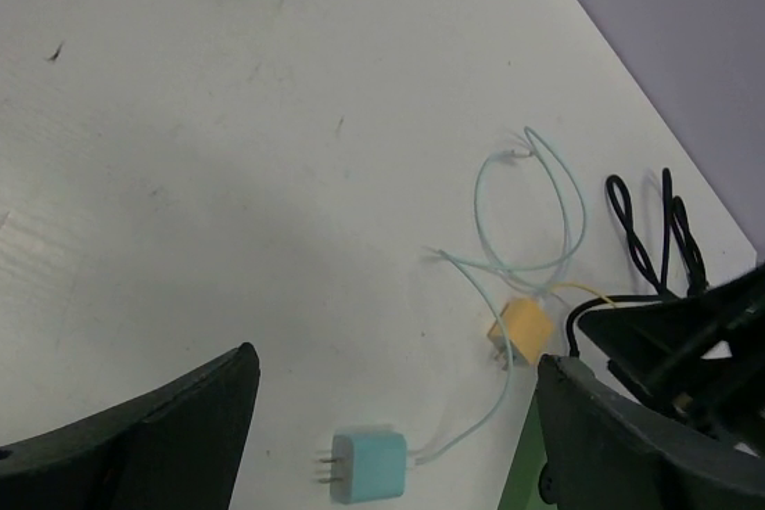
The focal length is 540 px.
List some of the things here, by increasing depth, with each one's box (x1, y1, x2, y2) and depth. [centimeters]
1. light blue charger: [330, 430, 407, 504]; 34.2 cm
2. yellow charger: [488, 298, 554, 366]; 45.1 cm

